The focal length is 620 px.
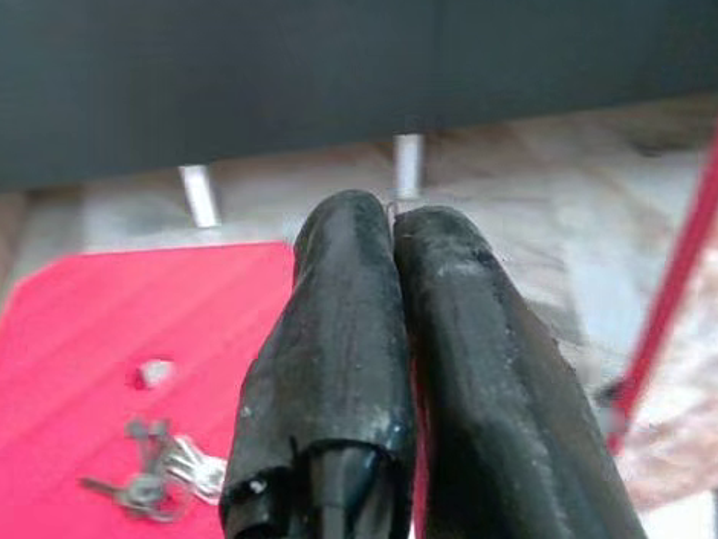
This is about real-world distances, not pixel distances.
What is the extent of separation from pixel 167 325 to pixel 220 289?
5.1 centimetres

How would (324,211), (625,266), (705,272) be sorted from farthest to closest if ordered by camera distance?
(625,266)
(705,272)
(324,211)

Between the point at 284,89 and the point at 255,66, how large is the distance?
2.26 inches

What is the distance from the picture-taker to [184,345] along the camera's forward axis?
0.47 m

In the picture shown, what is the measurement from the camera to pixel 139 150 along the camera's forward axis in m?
0.96

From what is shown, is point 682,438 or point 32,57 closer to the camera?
point 682,438

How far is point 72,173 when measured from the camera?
0.97 metres

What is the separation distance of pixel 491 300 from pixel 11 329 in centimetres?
51.6

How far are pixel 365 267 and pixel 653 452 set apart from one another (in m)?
0.51

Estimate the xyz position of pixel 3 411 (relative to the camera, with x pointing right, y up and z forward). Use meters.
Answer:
(-0.247, -0.099, 0.438)

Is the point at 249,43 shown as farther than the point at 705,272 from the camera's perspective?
Yes

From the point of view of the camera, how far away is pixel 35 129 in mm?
898

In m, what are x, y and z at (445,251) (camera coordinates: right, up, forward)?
(0.011, 0.002, 0.077)

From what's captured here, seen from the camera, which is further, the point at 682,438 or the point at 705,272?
the point at 682,438

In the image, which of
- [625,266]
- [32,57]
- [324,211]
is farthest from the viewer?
[625,266]

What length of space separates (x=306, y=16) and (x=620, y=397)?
2.158 feet

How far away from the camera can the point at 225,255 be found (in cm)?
53.6

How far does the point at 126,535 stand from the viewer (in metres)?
0.37

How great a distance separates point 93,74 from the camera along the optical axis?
2.824 ft

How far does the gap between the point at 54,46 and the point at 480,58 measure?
0.62 metres

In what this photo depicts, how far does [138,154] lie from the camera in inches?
37.96

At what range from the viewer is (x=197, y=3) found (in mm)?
824

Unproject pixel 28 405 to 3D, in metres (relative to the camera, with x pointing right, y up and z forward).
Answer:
(-0.231, -0.095, 0.440)
